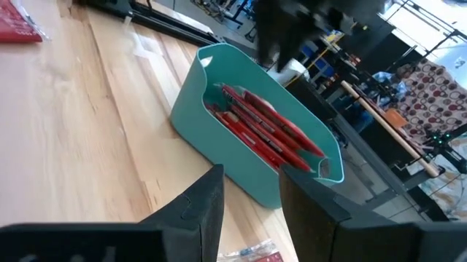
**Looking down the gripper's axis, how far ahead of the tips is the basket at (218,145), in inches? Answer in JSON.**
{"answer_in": 8.4}

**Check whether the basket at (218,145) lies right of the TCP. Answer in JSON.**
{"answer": false}

